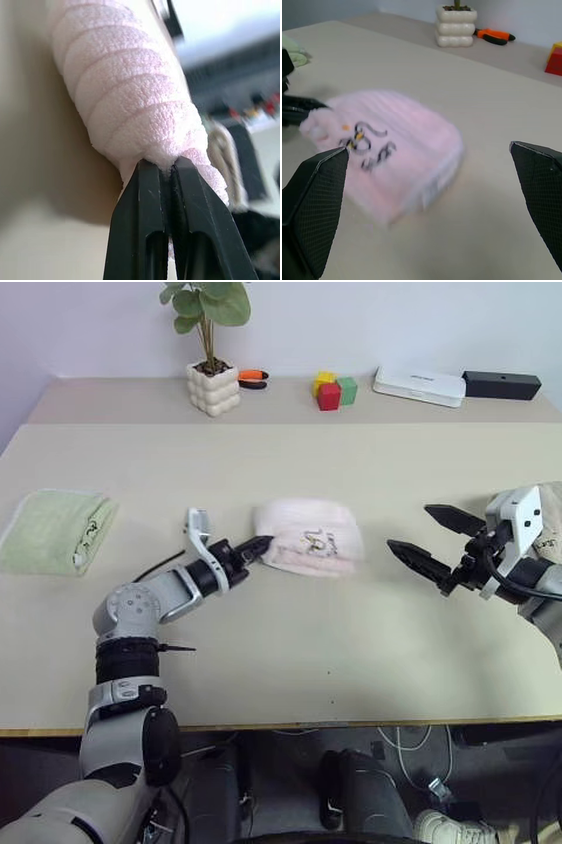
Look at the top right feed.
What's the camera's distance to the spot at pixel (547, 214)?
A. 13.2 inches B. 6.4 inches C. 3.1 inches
C
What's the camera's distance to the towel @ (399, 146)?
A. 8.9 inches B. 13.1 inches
A
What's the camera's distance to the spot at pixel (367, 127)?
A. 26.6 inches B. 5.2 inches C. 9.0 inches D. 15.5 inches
C
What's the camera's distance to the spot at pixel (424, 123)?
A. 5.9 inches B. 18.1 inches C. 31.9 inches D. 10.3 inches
D
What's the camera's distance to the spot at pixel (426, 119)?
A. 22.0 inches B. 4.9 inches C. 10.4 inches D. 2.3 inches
C
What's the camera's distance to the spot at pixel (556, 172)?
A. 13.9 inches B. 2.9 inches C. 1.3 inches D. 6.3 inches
B
